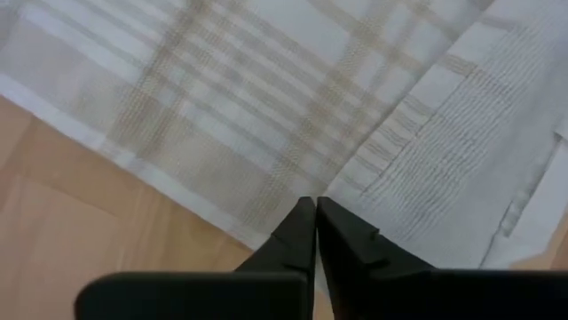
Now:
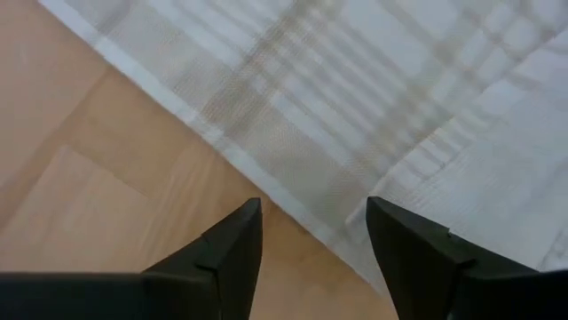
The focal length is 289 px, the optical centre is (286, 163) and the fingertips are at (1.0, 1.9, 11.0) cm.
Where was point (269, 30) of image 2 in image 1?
[166, 35]
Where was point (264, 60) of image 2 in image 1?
[166, 69]
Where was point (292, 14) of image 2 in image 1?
[189, 14]
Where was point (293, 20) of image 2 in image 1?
[191, 21]
